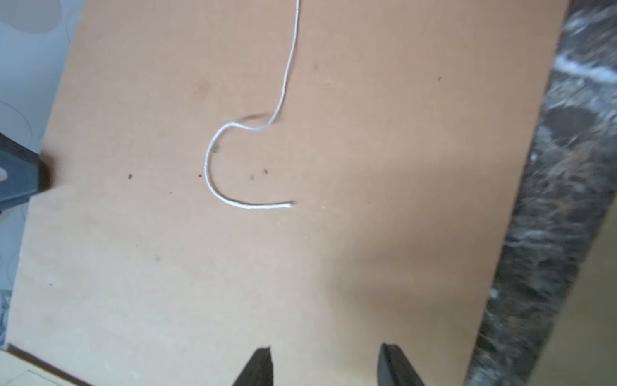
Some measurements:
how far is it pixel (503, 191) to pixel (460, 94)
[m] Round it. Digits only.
0.05

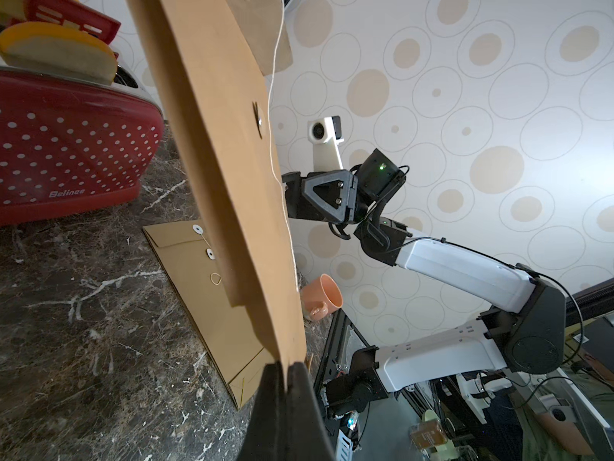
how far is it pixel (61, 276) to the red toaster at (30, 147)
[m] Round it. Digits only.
0.16

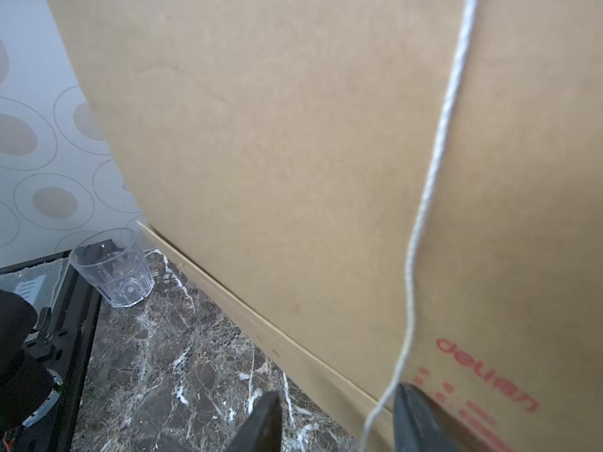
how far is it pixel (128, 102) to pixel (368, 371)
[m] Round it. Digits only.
0.13

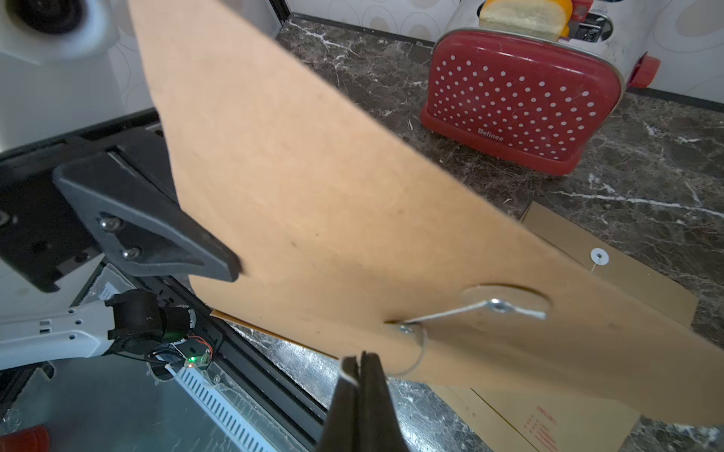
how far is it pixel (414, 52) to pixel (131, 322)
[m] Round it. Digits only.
0.74

